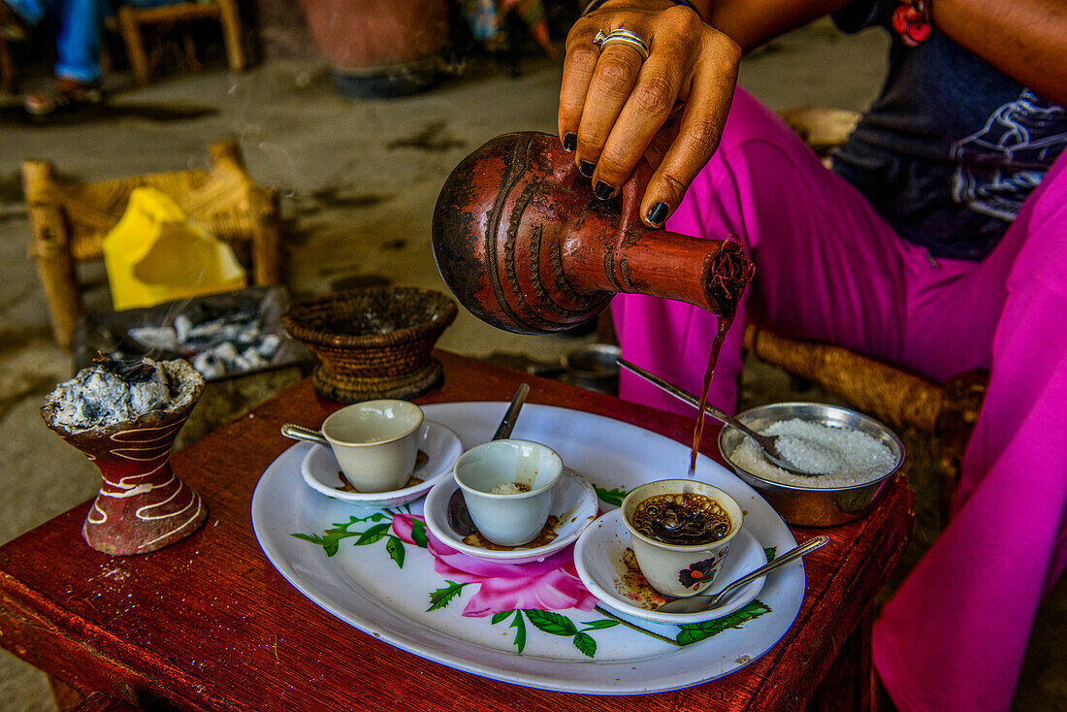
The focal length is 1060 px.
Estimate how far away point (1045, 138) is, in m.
0.985
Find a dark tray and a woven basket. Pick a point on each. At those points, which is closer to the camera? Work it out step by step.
Dark tray: at (166, 314), depth ~ 128.9 cm
Woven basket: at (371, 340), depth ~ 85.8 cm
Comparison: 85.8 < 128.9
Closer: woven basket
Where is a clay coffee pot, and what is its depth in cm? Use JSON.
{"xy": [565, 243], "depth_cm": 67.0}
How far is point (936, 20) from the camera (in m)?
0.964
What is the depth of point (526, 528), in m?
0.702
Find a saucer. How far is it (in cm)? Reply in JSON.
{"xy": [612, 569], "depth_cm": 68.2}
